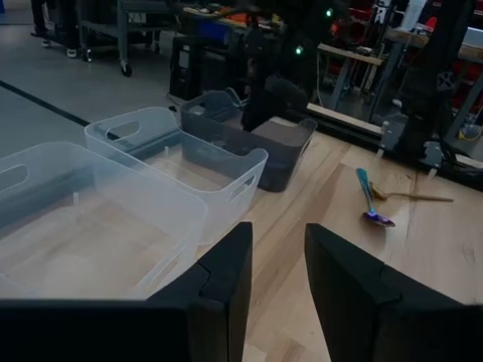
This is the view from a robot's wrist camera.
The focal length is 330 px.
The iridescent blue utensil closer than 0.19 m to the fingertips? True or false? False
